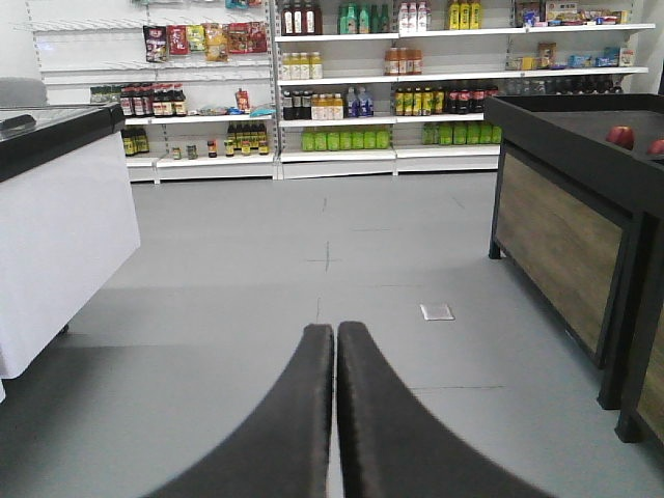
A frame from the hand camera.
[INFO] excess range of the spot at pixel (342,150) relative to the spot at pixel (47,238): 9.2 feet.
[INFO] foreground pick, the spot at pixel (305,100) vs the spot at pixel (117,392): The spot at pixel (117,392).
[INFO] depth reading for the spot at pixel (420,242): 8.9 feet.
